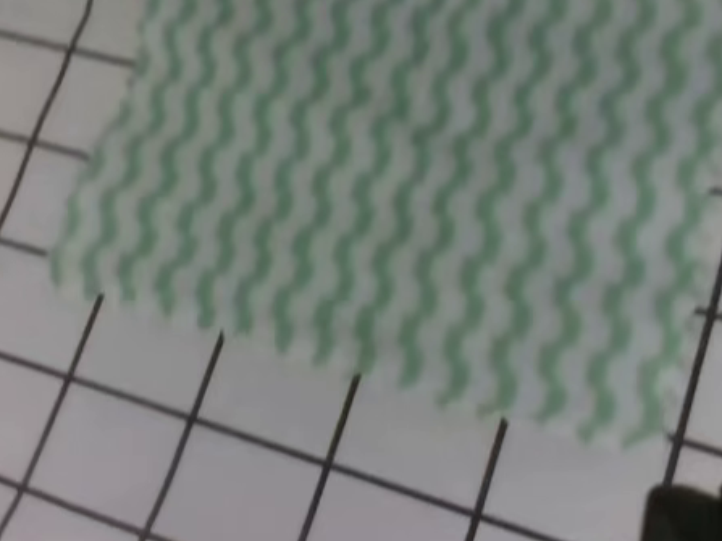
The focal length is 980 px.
closest between the spot at [136, 39] and the spot at [464, 339]:
The spot at [464, 339].
the spot at [419, 142] observed depth:
0.339 m.
the spot at [549, 386] depth:
0.313 m.
the spot at [136, 378] to the spot at [419, 142] straight line:
0.126 m.
